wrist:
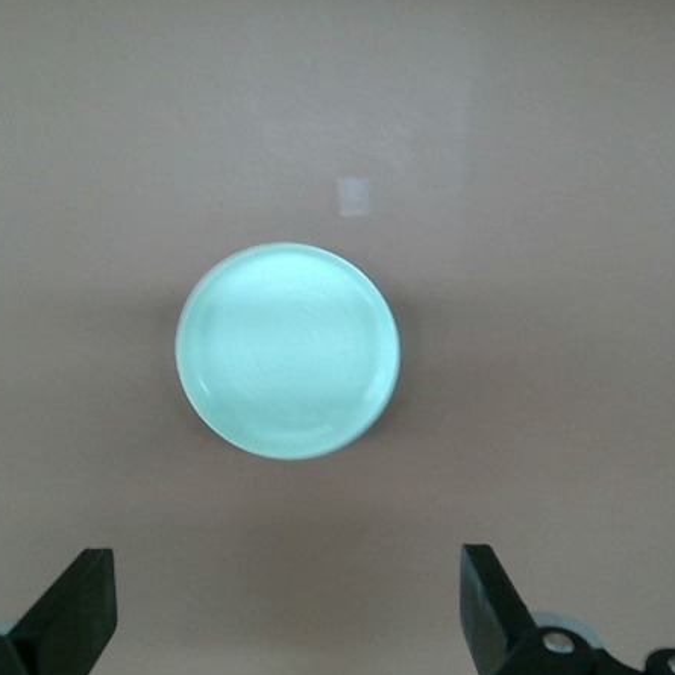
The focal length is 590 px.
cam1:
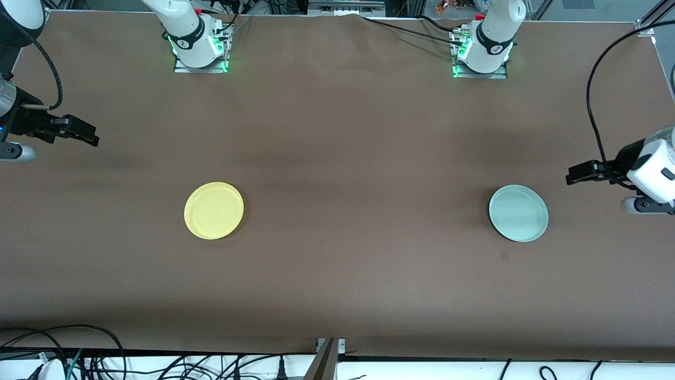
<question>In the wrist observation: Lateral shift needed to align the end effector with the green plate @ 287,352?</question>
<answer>left by 22 mm</answer>
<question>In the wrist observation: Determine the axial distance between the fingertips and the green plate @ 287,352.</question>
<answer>roughly 343 mm</answer>
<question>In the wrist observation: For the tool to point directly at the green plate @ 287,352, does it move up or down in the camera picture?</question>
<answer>up</answer>
